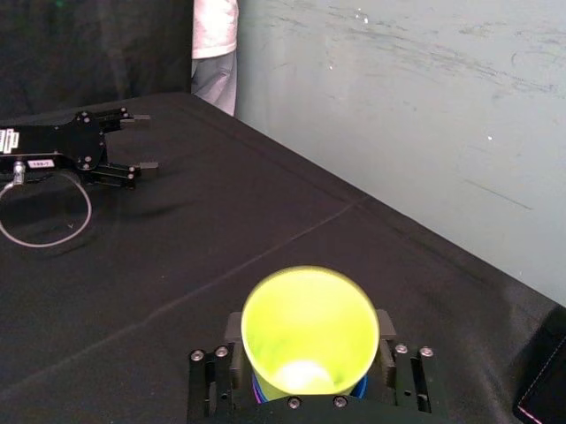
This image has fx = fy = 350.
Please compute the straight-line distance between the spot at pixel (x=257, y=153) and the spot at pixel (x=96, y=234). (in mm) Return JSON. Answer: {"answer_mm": 289}
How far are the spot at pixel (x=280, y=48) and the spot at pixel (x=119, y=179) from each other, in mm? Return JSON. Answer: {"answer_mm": 727}
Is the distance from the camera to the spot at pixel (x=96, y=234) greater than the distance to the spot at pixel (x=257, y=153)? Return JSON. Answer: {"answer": false}
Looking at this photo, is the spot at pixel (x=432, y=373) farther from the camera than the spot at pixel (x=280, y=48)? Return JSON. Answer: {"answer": false}
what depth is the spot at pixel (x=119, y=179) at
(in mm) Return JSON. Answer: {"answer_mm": 360}
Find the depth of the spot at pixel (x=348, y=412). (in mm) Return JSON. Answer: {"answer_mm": 114}
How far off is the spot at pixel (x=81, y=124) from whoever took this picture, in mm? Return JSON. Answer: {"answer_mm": 369}
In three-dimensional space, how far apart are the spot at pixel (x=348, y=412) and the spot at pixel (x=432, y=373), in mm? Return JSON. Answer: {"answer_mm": 50}
